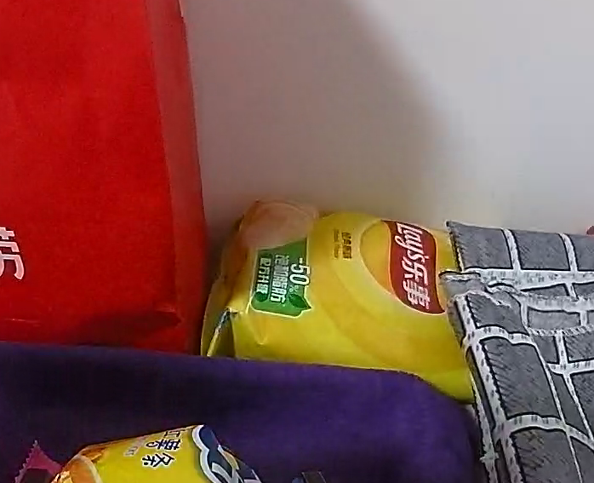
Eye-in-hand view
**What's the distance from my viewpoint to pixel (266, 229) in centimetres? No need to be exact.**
28

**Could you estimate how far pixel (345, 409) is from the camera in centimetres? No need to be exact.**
22

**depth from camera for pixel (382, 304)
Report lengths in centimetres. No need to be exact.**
26

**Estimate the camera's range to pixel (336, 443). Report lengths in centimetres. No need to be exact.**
21

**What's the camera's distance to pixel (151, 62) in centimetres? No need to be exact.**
15

